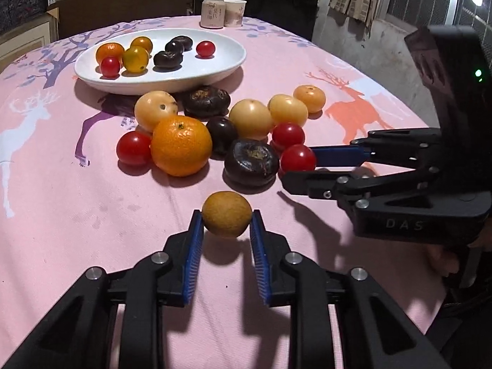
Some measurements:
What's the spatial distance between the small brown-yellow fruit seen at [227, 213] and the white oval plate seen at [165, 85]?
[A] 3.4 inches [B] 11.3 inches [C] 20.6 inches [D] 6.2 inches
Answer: D
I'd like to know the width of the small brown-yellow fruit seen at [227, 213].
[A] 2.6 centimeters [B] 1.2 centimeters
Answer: A
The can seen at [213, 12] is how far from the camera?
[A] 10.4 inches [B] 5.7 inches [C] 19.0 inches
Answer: C
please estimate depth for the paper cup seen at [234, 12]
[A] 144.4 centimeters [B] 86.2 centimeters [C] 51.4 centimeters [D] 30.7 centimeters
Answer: C
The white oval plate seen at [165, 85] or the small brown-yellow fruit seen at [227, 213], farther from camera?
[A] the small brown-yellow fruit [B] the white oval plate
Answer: B
